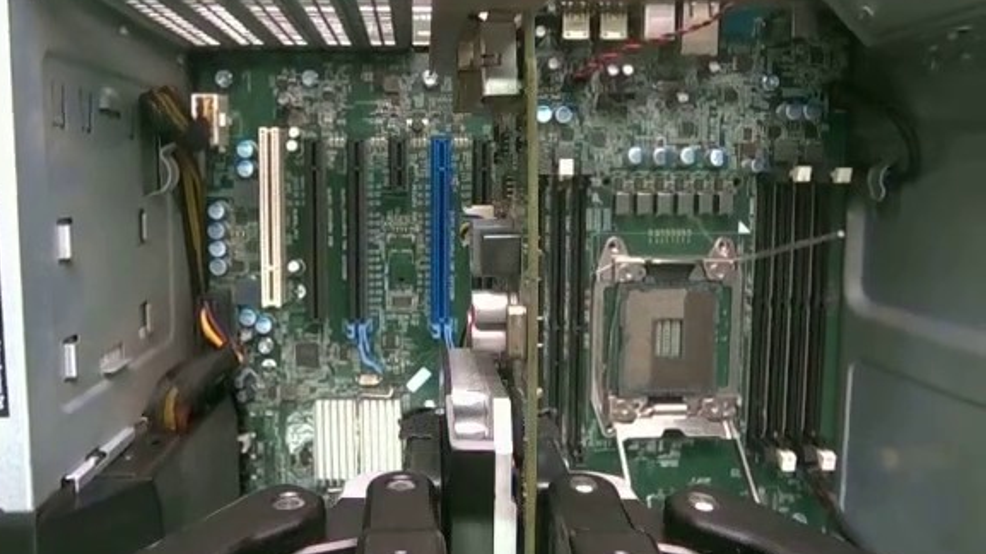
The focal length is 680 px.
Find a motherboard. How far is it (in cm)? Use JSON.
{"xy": [361, 255], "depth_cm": 33.3}
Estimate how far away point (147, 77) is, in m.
0.278
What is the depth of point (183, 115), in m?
0.264
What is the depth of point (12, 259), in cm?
18.8
